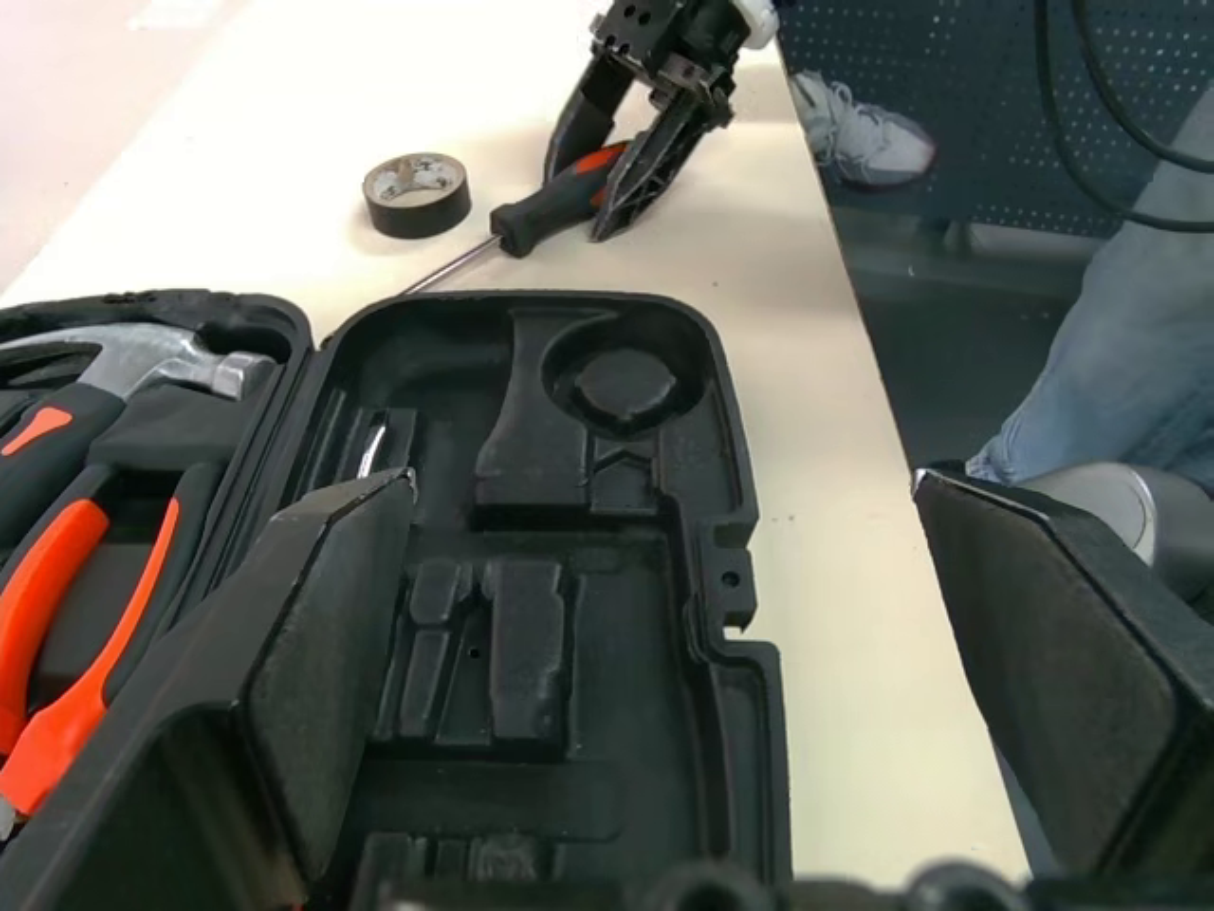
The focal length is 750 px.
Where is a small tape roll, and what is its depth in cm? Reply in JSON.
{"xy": [414, 194], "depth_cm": 34.4}
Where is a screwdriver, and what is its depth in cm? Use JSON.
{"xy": [566, 200], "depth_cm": 34.1}
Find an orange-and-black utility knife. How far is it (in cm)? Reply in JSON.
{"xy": [40, 744], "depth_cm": 17.2}
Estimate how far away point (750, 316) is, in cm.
30.4
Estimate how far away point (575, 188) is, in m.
0.344
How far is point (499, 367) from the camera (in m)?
0.275
